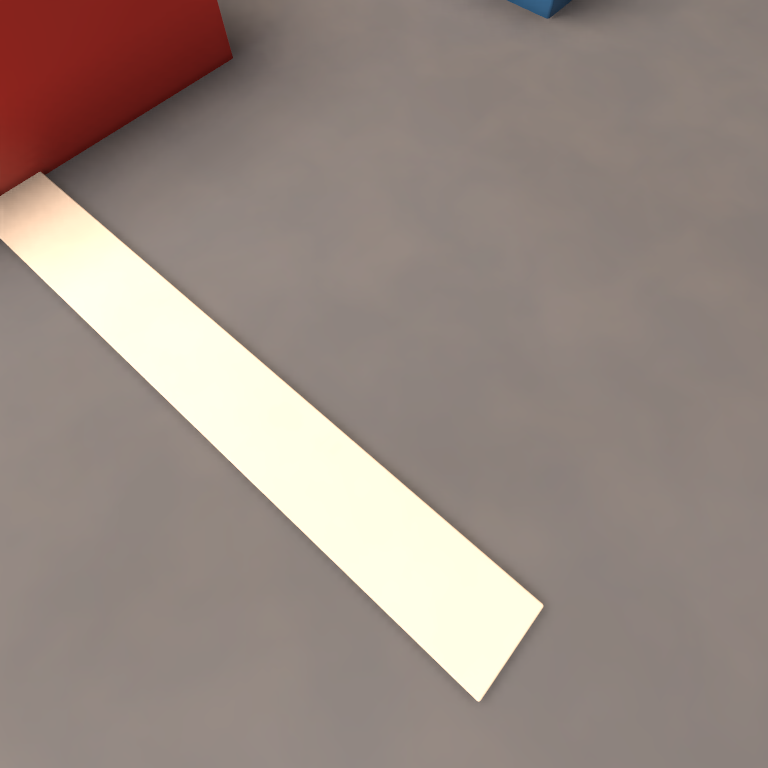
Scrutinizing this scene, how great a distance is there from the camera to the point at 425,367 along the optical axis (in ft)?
0.713

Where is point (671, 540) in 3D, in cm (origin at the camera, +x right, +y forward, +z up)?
(11.2, 18.6, -6.1)

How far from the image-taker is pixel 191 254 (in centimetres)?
24.4

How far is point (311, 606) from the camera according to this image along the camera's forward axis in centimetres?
17.6

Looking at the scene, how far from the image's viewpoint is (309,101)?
0.962 ft

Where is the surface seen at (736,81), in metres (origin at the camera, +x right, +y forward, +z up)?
(0.222, 0.301, 0.190)

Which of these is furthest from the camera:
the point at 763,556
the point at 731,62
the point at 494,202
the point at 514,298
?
the point at 731,62

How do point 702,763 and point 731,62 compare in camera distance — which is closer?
point 702,763

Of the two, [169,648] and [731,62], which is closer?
[169,648]

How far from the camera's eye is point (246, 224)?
25.2 centimetres

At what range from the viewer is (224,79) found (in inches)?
11.88

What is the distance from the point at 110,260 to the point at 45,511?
12.2 centimetres

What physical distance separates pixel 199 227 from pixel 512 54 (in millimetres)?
232

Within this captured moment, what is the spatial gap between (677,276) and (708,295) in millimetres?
17

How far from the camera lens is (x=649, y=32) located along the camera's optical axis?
12.70 inches

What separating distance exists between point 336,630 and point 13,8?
301mm

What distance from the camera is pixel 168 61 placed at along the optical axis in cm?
28.1

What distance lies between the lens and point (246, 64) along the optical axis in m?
0.308

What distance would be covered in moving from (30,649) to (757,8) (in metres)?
0.551

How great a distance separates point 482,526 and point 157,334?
16.7 centimetres

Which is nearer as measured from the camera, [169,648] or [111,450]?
[169,648]

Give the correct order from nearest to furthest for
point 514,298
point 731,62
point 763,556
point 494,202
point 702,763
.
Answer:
point 702,763 → point 763,556 → point 514,298 → point 494,202 → point 731,62

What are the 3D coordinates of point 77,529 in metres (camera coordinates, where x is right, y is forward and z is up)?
(-0.120, 0.188, -0.057)
